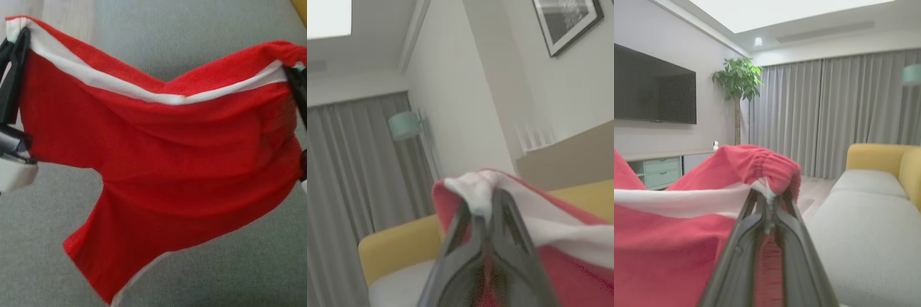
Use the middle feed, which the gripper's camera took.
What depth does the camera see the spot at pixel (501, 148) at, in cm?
219.7 centimeters
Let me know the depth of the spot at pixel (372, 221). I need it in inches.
146.7 inches
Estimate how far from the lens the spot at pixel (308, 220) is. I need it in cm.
355.5 centimeters
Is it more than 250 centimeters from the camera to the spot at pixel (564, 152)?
no
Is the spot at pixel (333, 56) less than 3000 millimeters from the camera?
no
